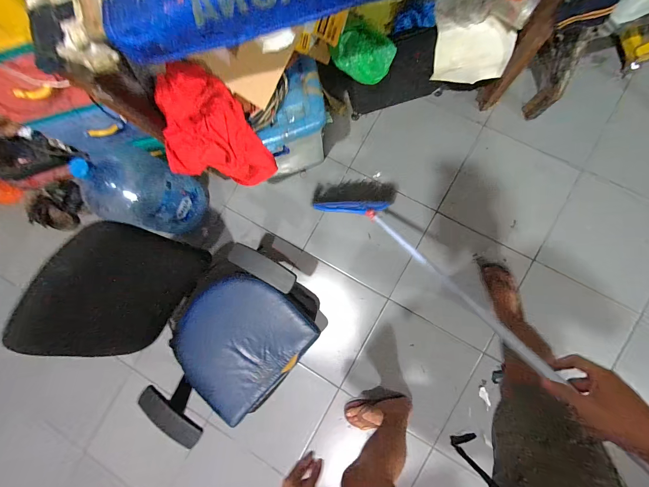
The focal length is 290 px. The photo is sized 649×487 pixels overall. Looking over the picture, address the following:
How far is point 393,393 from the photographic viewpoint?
112.9 centimetres

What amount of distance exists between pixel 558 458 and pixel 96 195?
1260mm

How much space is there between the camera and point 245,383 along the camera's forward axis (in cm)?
105.7

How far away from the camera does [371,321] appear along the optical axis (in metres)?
1.17

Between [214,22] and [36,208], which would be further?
[36,208]

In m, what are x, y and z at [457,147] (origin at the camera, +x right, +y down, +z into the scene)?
(0.572, -0.414, 1.250)

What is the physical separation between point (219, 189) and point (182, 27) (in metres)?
0.81

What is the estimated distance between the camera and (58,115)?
0.93 m

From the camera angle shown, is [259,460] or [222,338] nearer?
[222,338]

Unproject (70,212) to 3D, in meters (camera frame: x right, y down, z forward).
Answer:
(-1.225, -0.148, 1.402)

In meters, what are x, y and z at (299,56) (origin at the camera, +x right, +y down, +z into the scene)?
(-0.077, -0.571, 0.885)

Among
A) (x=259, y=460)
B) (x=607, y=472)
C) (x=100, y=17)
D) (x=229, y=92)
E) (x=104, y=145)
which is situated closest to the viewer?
(x=607, y=472)

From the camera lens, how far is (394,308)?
3.832 ft

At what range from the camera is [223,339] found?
3.595 feet

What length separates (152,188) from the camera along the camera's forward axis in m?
1.02

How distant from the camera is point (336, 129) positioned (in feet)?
4.27

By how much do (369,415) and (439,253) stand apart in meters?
0.68

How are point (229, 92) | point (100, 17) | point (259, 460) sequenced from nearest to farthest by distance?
point (100, 17), point (229, 92), point (259, 460)

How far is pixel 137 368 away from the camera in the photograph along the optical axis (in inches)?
53.47

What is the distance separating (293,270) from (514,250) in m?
0.87

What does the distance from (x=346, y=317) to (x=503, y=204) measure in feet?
2.57

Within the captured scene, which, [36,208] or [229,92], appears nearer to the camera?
[229,92]

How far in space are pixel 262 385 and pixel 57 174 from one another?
1276 millimetres
